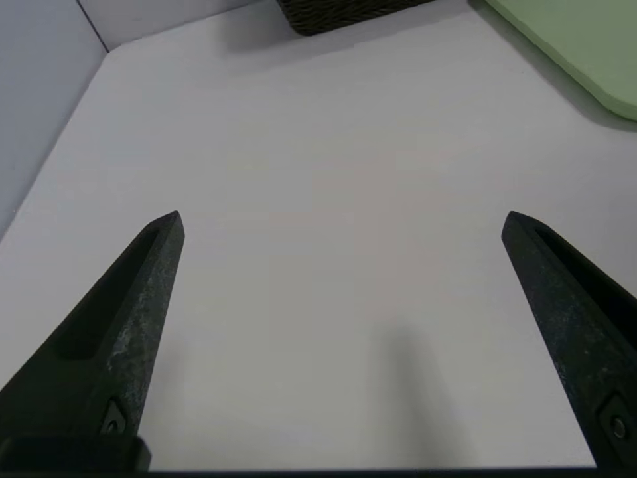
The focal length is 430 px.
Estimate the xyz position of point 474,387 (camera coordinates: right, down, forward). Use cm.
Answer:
(6.2, 6.0, 17.3)

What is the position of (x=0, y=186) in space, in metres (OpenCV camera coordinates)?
(-0.257, -0.042, 0.336)

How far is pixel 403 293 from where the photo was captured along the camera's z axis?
210mm

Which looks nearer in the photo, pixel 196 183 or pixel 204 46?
pixel 196 183

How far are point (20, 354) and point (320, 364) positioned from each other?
181 mm

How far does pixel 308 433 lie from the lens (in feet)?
0.58

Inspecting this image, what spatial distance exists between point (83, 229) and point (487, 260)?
273 mm

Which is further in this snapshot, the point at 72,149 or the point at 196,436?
the point at 72,149

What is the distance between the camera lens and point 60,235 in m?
0.31

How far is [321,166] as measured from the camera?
289 mm

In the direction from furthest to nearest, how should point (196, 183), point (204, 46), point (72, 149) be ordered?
1. point (204, 46)
2. point (72, 149)
3. point (196, 183)

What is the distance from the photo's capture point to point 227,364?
0.679 feet

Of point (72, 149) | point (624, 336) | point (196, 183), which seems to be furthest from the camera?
point (72, 149)

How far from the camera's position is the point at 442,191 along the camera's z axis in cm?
24.8

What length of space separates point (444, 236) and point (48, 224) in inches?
11.46

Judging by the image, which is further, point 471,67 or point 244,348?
point 471,67

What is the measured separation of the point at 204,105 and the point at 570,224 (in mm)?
309

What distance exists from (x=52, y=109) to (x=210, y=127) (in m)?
0.19

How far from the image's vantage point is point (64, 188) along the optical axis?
1.149 feet

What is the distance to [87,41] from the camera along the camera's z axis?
514mm

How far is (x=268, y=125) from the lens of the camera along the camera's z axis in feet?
1.11

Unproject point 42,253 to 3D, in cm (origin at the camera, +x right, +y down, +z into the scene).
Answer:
(-19.9, 1.0, 30.0)

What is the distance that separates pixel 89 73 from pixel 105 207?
277 millimetres
